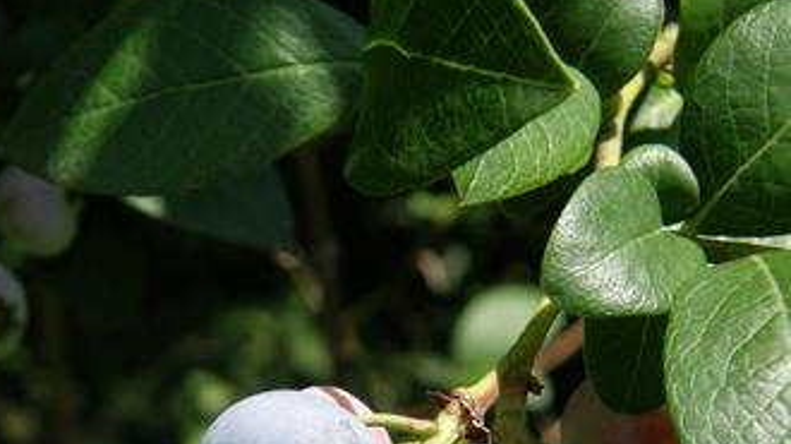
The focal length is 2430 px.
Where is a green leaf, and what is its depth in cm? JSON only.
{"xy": [190, 90], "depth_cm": 19.9}
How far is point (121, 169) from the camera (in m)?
0.198
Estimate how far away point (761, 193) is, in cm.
18.8
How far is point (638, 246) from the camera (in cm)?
18.2
